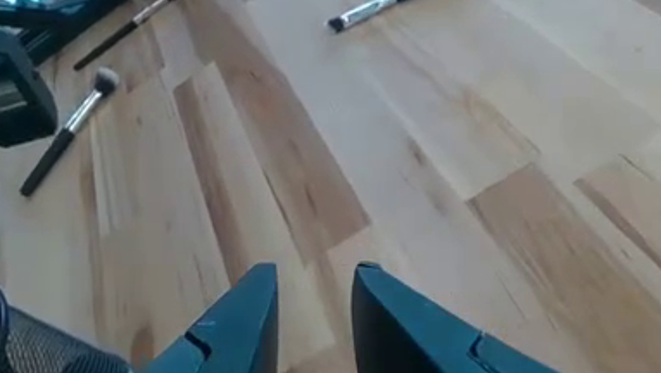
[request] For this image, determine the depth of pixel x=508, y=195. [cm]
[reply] Around 27.7 centimetres
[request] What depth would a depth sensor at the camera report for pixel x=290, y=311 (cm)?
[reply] Around 29.0 centimetres
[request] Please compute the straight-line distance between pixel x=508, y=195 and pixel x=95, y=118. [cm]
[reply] Around 37.6 centimetres
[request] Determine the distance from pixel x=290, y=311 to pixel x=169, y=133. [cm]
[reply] Around 20.3 centimetres
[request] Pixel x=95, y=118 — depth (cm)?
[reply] Around 49.4 centimetres
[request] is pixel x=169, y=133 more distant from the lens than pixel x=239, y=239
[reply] Yes
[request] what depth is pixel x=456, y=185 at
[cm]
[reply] Around 29.2 centimetres
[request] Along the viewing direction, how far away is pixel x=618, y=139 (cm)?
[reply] Around 27.0 centimetres
